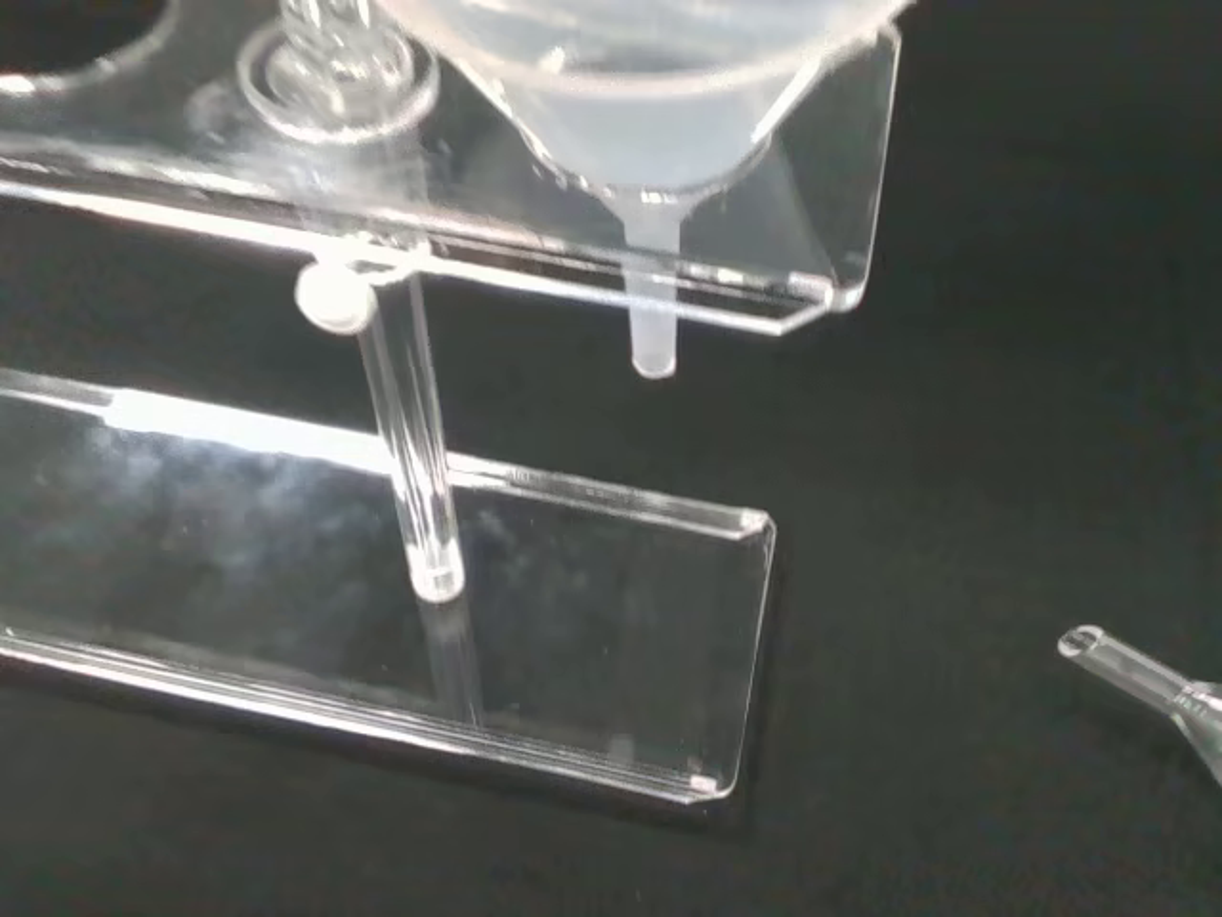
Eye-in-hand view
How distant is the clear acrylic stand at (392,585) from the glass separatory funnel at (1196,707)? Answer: around 0.243 m
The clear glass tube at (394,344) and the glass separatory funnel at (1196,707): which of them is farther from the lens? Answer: the glass separatory funnel
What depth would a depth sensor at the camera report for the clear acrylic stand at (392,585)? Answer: around 0.366 m
